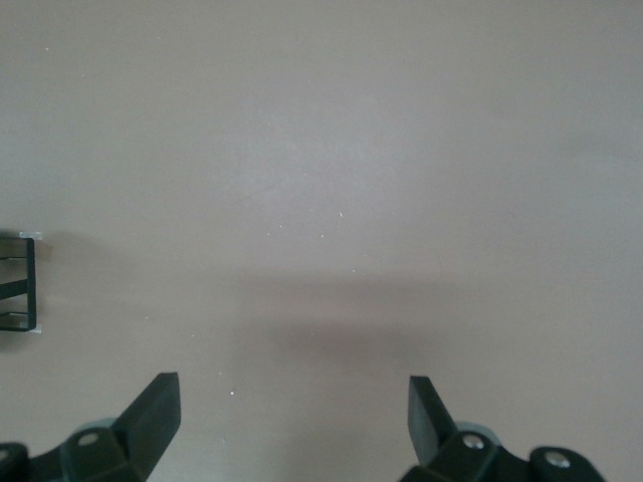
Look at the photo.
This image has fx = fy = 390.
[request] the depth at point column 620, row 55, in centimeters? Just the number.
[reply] 51.5
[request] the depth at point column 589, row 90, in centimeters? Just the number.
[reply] 51.9
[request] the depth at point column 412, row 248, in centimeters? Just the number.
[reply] 53.7
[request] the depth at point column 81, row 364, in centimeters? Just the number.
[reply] 55.4
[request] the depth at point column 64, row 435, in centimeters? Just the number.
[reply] 56.2
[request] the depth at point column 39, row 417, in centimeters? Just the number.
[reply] 56.0
